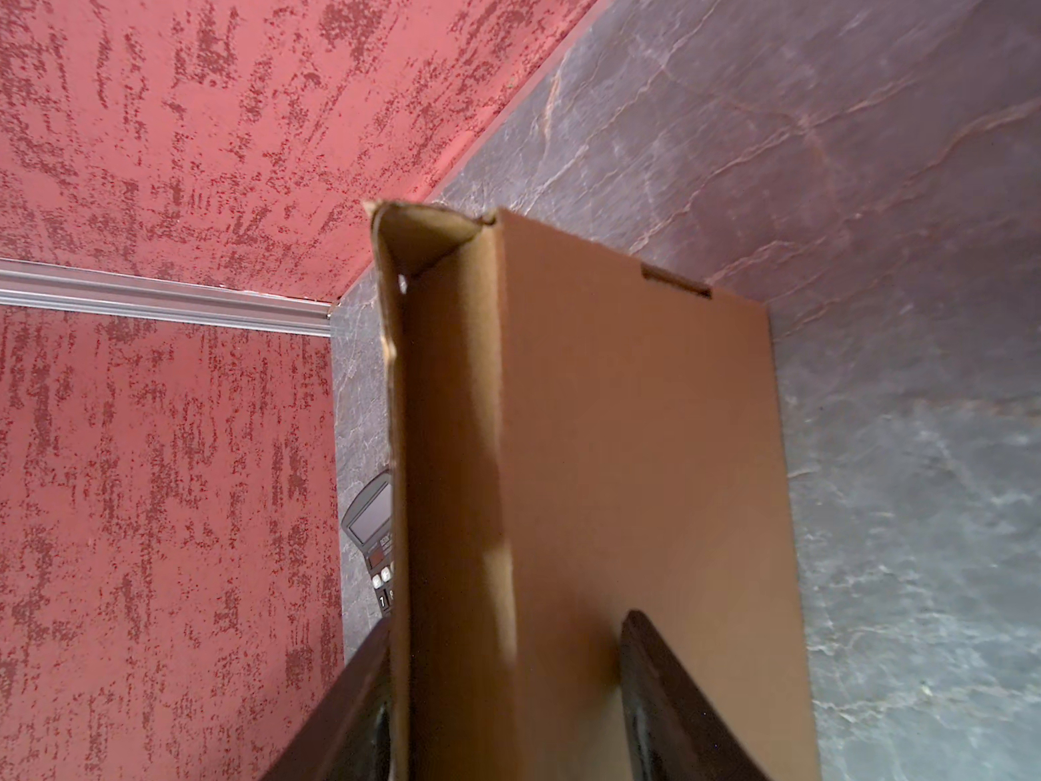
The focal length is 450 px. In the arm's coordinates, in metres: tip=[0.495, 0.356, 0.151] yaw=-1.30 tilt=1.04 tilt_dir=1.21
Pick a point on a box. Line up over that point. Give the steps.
Box: pixel (587, 422)
Where the gripper would land: (501, 639)
Offset right in the picture ≈ 0.015 m
Offset up in the picture ≈ 0.043 m
Picture right, in the arm's axes = (cos(yaw), sin(yaw)) = (cos(-1.30), sin(-1.30)) = (0.267, -0.964)
Picture up, in the arm's axes = (-sin(yaw), cos(yaw)) = (0.964, 0.267)
Move = offset right × picture right + offset up × picture up = 0.015 × (0.267, -0.964) + 0.043 × (0.964, 0.267) = (0.045, -0.003) m
Target = tip + move = (0.495, 0.356) + (0.045, -0.003) = (0.540, 0.353) m
Length of the move = √(0.045² + (-0.003)²) = 0.045 m
Lined up before the move (within 0.02 m)? 0.045 ≥ 0.02, so no
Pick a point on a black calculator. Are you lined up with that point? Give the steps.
Black calculator: pixel (365, 522)
Where the gripper would land: (501, 639)
Offset right in the picture ≈ -0.319 m
Offset up in the picture ≈ -0.043 m (measured in the arm's xy plane; from this camera angle, the point appears above the landing spot)
Picture right, in the arm's axes = (cos(yaw), sin(yaw)) = (cos(-1.30), sin(-1.30)) = (0.267, -0.964)
Picture up, in the arm's axes = (-sin(yaw), cos(yaw)) = (0.964, 0.267)
Move = offset right × picture right + offset up × picture up = -0.319 × (0.267, -0.964) + (-0.043) × (0.964, 0.267) = (-0.127, 0.296) m
Target = tip + move = (0.495, 0.356) + (-0.127, 0.296) = (0.368, 0.652) m
Length of the move = √((-0.127)² + 0.296²) = 0.322 m
Lined up (within 0.02 m)? 0.322 ≥ 0.02, so no
